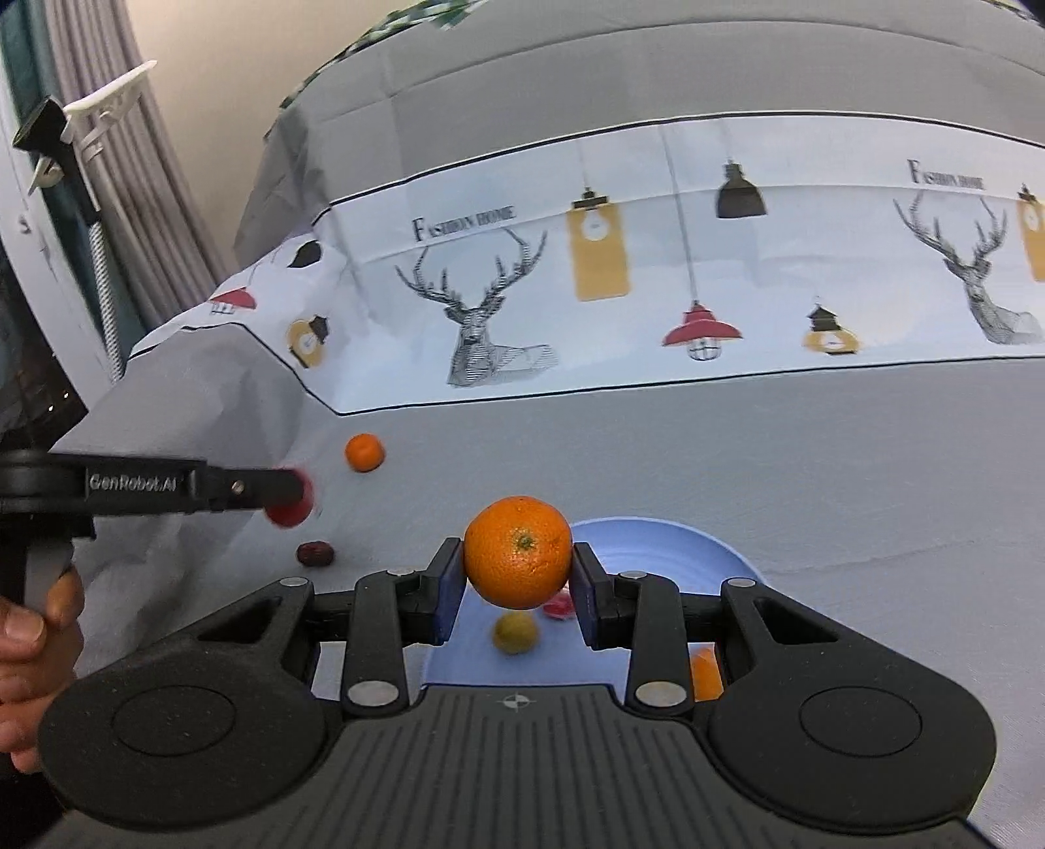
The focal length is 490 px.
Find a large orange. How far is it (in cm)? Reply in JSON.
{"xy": [518, 552], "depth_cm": 12.6}
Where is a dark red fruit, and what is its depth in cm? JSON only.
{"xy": [315, 554], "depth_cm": 35.8}
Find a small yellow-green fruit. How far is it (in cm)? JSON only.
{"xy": [514, 634], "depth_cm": 26.2}
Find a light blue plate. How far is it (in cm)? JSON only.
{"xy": [660, 543], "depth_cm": 28.6}
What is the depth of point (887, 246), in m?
0.394
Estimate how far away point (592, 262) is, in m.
0.510
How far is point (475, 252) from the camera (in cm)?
55.3
